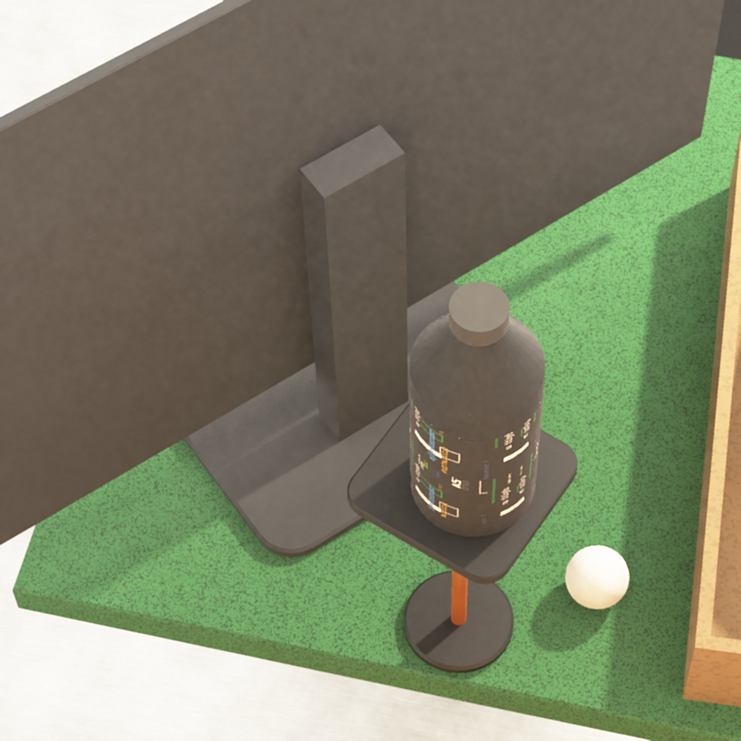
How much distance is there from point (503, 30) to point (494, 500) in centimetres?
27.8

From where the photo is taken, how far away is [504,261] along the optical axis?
1549 mm

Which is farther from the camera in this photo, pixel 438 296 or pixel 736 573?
pixel 438 296

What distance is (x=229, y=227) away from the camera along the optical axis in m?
1.25

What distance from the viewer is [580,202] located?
1.48m

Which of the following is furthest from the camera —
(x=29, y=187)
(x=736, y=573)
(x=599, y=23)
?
(x=736, y=573)

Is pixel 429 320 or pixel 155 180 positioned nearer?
pixel 155 180

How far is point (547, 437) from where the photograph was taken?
125.1cm

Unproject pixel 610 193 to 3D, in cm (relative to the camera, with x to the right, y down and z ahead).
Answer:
(17.2, -12.6, 157.8)

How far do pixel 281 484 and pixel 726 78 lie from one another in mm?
472

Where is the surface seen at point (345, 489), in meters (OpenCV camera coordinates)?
(-0.016, 0.078, 1.443)

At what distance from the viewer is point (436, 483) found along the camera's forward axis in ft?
3.88

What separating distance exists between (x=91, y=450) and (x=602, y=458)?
1.138ft

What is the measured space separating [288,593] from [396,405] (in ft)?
0.49

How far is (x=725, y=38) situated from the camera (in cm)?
189.3

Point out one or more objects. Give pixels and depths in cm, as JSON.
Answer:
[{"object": "monitor", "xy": [297, 226], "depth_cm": 129.0}, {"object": "bottle", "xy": [475, 414], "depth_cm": 111.2}]

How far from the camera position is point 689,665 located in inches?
52.79

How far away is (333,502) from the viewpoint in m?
1.44
